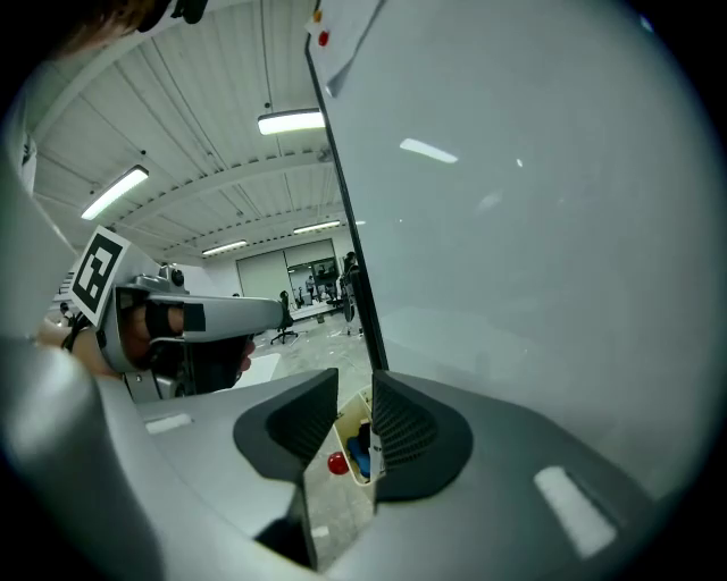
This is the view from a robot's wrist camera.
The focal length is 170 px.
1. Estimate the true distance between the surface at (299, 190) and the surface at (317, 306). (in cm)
~291.6 cm.
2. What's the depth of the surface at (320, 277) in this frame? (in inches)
~170.4 in.
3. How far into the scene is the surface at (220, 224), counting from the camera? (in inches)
~115.0 in.
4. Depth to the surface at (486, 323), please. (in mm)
~90 mm.
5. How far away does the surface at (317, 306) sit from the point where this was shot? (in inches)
~179.6 in.
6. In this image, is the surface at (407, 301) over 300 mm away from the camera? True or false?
False.
